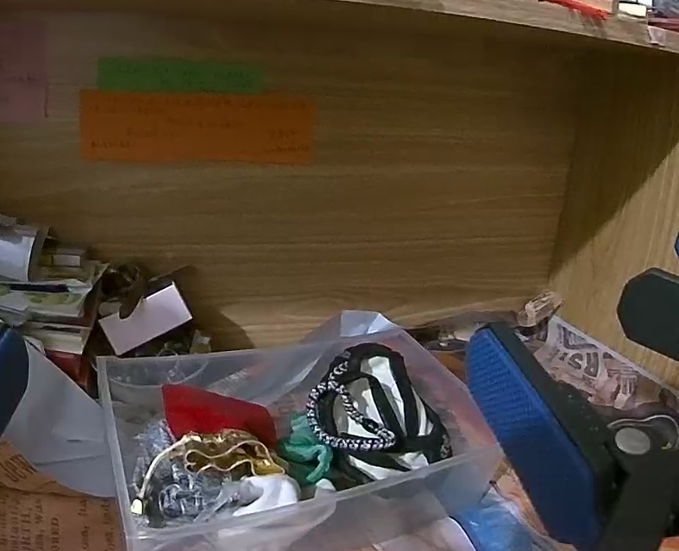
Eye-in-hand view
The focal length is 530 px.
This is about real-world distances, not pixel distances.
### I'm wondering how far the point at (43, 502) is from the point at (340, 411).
about 21.4 cm

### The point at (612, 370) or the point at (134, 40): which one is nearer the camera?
the point at (134, 40)

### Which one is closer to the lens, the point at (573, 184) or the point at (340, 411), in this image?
the point at (340, 411)

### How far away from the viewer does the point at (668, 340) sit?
about 11.5 cm

